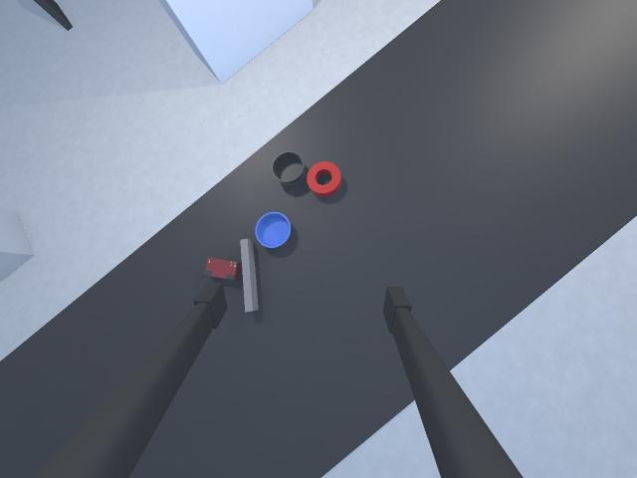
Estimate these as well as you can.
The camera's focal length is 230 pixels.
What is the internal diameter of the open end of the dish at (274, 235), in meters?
0.063
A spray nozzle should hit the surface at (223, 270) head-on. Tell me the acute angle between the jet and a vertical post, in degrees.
0
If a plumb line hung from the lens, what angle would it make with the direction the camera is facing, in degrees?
15
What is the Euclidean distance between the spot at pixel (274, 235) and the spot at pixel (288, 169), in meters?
0.136
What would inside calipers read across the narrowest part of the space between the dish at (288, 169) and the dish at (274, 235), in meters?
0.059
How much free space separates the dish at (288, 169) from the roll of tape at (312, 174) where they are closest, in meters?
0.009
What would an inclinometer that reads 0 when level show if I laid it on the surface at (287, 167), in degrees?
1
